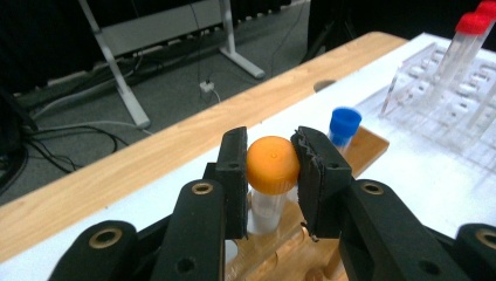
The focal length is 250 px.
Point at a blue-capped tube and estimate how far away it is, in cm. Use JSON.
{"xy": [343, 125], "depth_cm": 14.1}
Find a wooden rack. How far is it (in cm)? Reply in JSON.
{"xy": [293, 258], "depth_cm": 19.2}
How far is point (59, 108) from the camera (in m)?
1.489
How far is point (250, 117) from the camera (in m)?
0.371
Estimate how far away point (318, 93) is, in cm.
37.0
